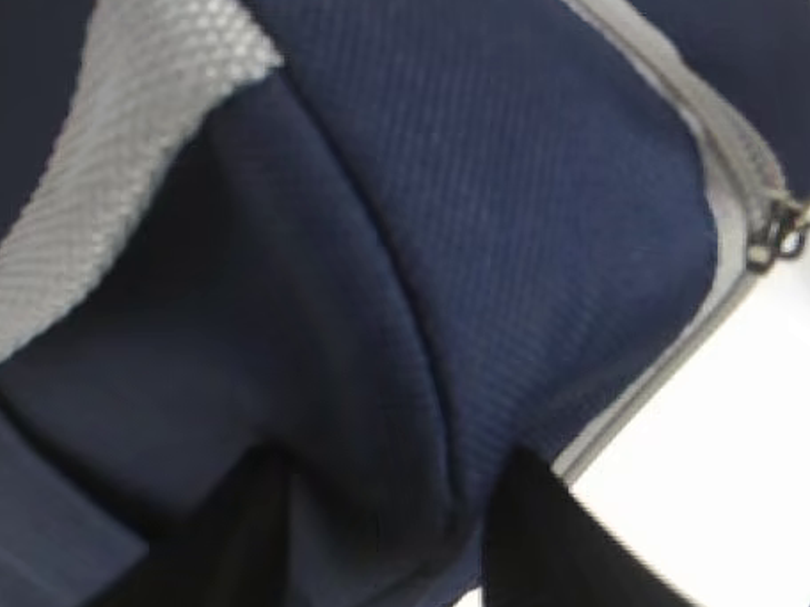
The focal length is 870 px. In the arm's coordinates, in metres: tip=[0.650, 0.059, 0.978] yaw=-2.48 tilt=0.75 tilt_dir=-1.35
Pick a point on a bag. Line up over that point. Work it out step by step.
Bag: pixel (418, 105)
Going straight down, the gripper lands at: (393, 532)
Gap right in the picture ≈ -0.012 m (measured parallel to the ground, though from here the point appears right of the landing spot)
Gap up in the picture ≈ 0.045 m
Picture right, in the arm's axes = (cos(yaw), sin(yaw)) = (cos(-2.48), sin(-2.48)) = (-0.789, -0.614)
Picture up, in the arm's axes = (-sin(yaw), cos(yaw)) = (0.614, -0.789)
Move = gap right × picture right + gap up × picture up = -0.012 × (-0.789, -0.614) + 0.045 × (0.614, -0.789) = (0.037, -0.028) m
Target = tip + move = (0.650, 0.059) + (0.037, -0.028) = (0.687, 0.031) m
Length of the move = √(0.037² + (-0.028)²) = 0.046 m
Lined up already (within 0.02 m)? 0.046 ≥ 0.02, so no
